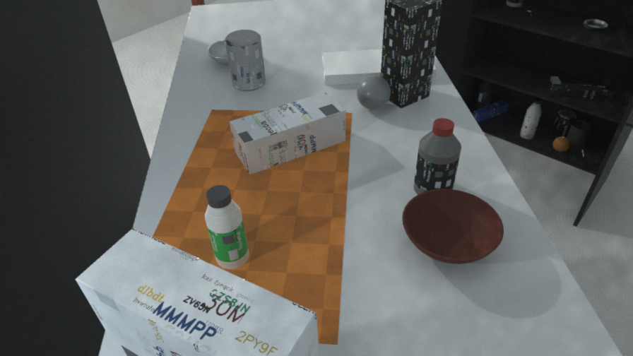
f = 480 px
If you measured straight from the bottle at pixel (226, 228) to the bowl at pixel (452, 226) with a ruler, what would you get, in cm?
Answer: Around 33.1 cm, point to point.
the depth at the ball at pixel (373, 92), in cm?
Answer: Maybe 91.0 cm.
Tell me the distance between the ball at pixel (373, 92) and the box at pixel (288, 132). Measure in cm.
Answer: I get 20.8 cm.
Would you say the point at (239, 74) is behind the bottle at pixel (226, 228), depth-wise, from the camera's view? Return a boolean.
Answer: True
